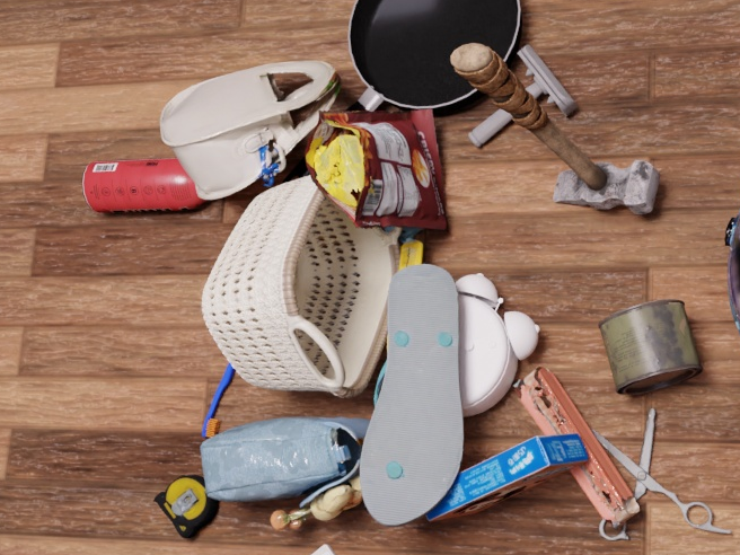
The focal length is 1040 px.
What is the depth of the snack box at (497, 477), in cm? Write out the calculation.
Edges: (426, 515), (583, 445)
Actual size parallel to the image plane ~ 17.2 cm
Apparent size = sqrt((583 - 426)**2 + (515 - 445)**2) = 172 px
Distance from the camera = focal length * actual size / apparent size = 1040 * 17.2 / 172 = 104.0 cm
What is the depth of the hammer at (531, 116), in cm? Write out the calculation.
Edges: (449, 61), (654, 207)
Actual size parallel to the image plane ~ 24.3 cm
Apparent size = sqrt((654 - 449)**2 + (207 - 61)**2) = 252 px
Distance from the camera = focal length * actual size / apparent size = 1040 * 24.3 / 252 = 100.3 cm
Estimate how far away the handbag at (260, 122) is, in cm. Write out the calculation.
Edges: (161, 138), (339, 89)
Actual size parallel to the image plane ~ 20.4 cm
Apparent size = sqrt((339 - 161)**2 + (138 - 89)**2) = 185 px
Distance from the camera = focal length * actual size / apparent size = 1040 * 20.4 / 185 = 114.7 cm
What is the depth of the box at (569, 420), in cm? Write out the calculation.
Edges: (528, 374), (627, 520)
Actual size parallel to the image plane ~ 18.1 cm
Apparent size = sqrt((627 - 528)**2 + (520 - 374)**2) = 176 px
Distance from the camera = focal length * actual size / apparent size = 1040 * 18.1 / 176 = 107.0 cm
